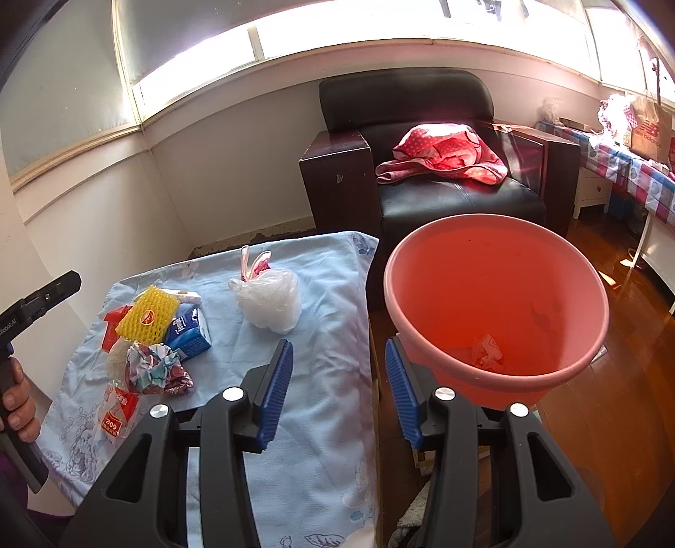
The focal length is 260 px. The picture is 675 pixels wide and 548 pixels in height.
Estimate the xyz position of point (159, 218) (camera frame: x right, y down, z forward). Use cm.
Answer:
(-102.4, -34.3, 119.7)

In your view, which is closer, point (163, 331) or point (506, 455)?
point (506, 455)

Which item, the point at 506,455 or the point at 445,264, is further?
the point at 445,264

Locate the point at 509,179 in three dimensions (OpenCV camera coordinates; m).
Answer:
(0.613, -0.354, 0.737)

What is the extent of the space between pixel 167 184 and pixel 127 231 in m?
0.44

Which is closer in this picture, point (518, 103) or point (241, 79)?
point (241, 79)

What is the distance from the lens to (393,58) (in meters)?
0.89

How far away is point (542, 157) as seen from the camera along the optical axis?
0.55 meters

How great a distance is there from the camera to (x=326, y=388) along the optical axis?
18.8cm

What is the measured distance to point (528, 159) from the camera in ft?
2.04

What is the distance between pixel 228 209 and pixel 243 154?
36.0 centimetres

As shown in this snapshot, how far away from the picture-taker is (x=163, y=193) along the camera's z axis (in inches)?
48.54

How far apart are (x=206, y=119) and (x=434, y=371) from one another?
145.7cm

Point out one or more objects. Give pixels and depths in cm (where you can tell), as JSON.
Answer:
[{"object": "counter", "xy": [321, 422], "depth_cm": 16.7}, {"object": "pink bucket", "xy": [498, 371]}]

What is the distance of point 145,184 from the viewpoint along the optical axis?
42.27 inches

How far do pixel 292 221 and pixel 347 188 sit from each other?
0.91m

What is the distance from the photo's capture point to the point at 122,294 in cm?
39.4

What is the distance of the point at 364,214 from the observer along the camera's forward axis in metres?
0.68
